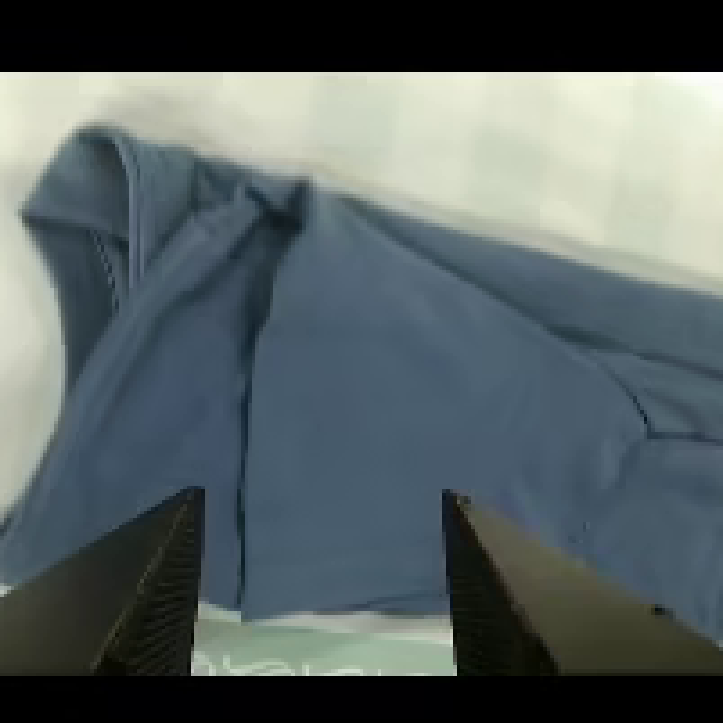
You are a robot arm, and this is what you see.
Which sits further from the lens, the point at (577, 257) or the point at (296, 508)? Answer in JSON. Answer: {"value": "point at (577, 257)"}
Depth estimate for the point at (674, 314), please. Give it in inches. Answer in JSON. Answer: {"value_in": 16.7}
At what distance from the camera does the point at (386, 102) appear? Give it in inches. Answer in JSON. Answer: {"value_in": 14.3}
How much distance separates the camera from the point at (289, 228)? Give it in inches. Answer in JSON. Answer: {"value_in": 13.5}
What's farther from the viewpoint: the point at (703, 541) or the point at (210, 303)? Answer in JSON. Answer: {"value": "point at (703, 541)"}
